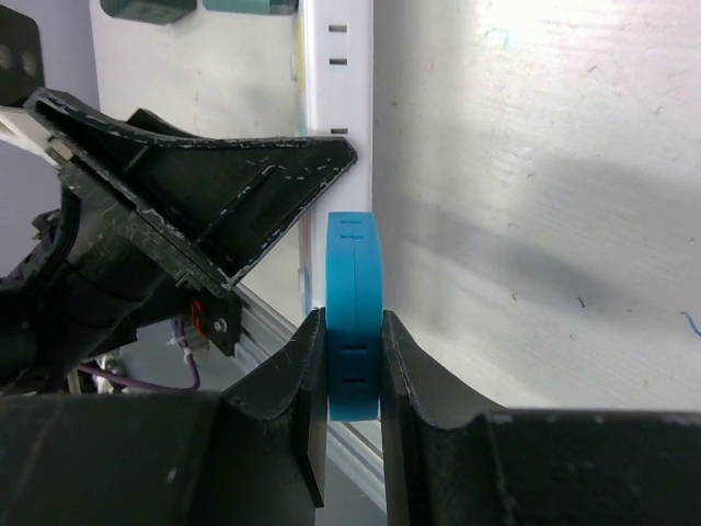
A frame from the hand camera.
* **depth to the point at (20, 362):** 19.1 cm.
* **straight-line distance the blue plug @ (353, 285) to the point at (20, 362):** 16.9 cm.
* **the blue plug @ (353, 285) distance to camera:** 12.4 cm.
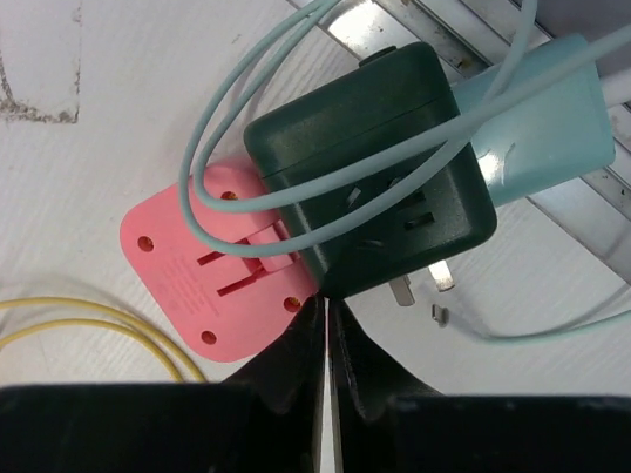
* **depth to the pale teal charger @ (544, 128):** 13.7 cm.
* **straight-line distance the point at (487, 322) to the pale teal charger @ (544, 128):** 9.0 cm.
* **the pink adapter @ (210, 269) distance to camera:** 15.5 cm.
